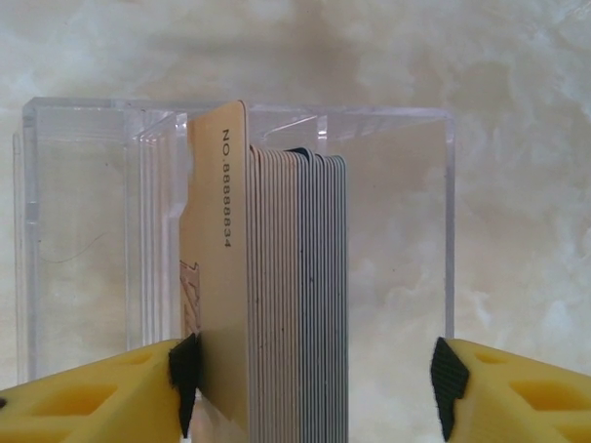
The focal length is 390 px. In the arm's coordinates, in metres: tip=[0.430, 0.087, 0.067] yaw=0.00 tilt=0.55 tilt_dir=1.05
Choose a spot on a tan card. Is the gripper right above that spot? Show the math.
Tan card: at (219, 268)
Going straight down, the gripper lands at: (314, 358)
Offset right in the picture ≈ -0.022 m
Offset up in the picture ≈ 0.022 m
Picture right, in the arm's axes = (cos(yaw), sin(yaw)) = (cos(0.00), sin(0.00)) = (1.000, 0.000)
Picture up, in the arm's axes = (-sin(yaw), cos(yaw)) = (0.000, 1.000)
Move = offset right × picture right + offset up × picture up = -0.022 × (1.000, 0.000) + 0.022 × (0.000, 1.000) = (-0.022, 0.022) m
Target = tip + move = (0.430, 0.087) + (-0.022, 0.022) = (0.408, 0.109) m
Length of the move = √((-0.022)² + 0.022²) = 0.031 m
Lined up (within 0.02 m)? 0.031 ≥ 0.02, so no
